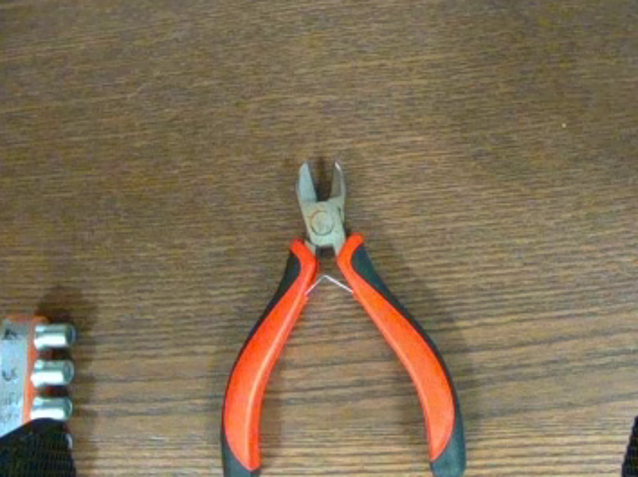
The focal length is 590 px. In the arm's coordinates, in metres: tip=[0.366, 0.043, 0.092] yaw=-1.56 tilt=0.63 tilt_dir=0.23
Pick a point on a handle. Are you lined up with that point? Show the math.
Handle: at (417, 353)
Spot straight below the gripper: (398, 392)
Offset right in the picture ≈ 0.007 m
Offset up in the picture ≈ 0.013 m
Picture right, in the arm's axes = (cos(yaw), sin(yaw)) = (cos(-1.56), sin(-1.56)) = (0.011, -1.000)
Picture up, in the arm's axes = (-sin(yaw), cos(yaw)) = (1.000, 0.011)
Move = offset right * picture right + offset up * picture up = 0.007 * (0.011, -1.000) + 0.013 * (1.000, 0.011) = (0.013, -0.007) m
Goal = tip + move = (0.366, 0.043) + (0.013, -0.007) = (0.379, 0.036) m
Length of the move = sqrt(0.013^2 + (-0.007)^2) = 0.015 m
Lined up (within 0.02 m)? 0.015 < 0.02, so yes
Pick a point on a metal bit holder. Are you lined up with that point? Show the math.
Metal bit holder: at (36, 341)
Spot straight below the gripper: (398, 392)
Offset right in the picture ≈ -0.121 m
Offset up in the picture ≈ 0.015 m
Picture right, in the arm's axes = (cos(yaw), sin(yaw)) = (cos(-1.56), sin(-1.56)) = (0.011, -1.000)
Picture up, in the arm's axes = (-sin(yaw), cos(yaw)) = (1.000, 0.011)
Move = offset right * picture right + offset up * picture up = -0.121 * (0.011, -1.000) + 0.015 * (1.000, 0.011) = (0.014, 0.121) m
Goal = tip + move = (0.366, 0.043) + (0.014, 0.121) = (0.380, 0.164) m
Length of the move = sqrt(0.014^2 + 0.121^2) = 0.122 m
Lined up (within 0.02 m)? 0.122 >= 0.02, so no
